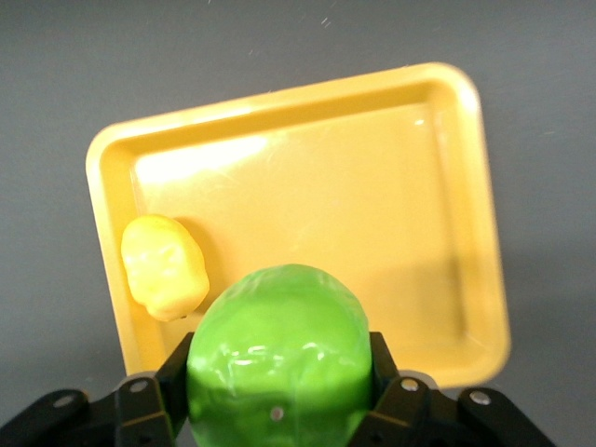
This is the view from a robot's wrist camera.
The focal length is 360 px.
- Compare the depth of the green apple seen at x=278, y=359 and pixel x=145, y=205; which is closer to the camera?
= green apple seen at x=278, y=359
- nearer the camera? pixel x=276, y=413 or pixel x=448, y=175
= pixel x=276, y=413
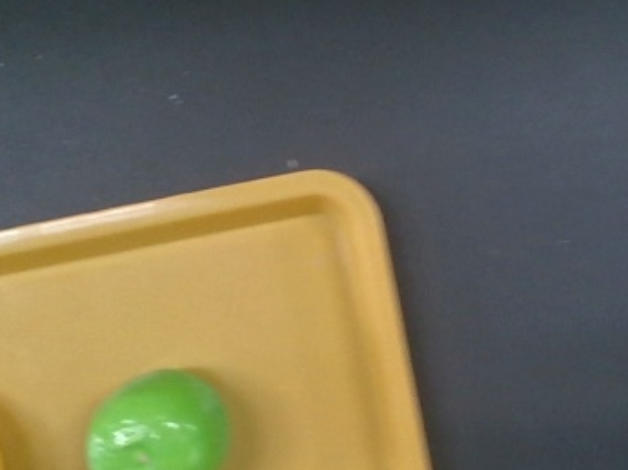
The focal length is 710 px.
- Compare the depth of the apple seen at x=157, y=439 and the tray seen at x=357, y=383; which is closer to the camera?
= apple
